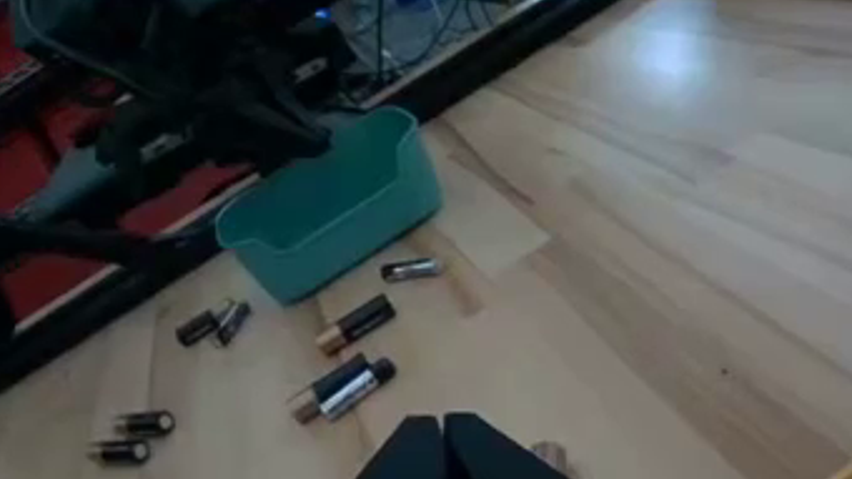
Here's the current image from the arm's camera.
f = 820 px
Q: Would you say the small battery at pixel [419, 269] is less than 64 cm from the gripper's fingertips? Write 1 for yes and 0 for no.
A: 1
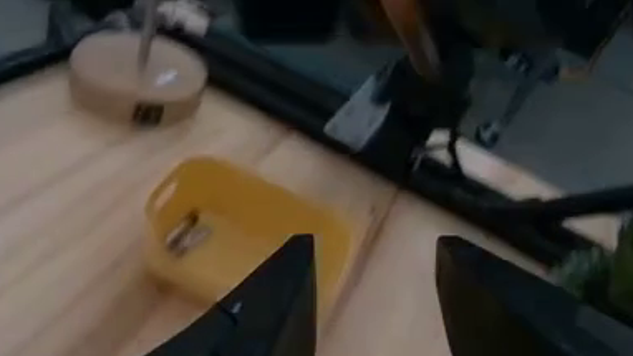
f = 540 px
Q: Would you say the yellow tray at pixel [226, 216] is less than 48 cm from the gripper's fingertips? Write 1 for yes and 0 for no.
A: 1
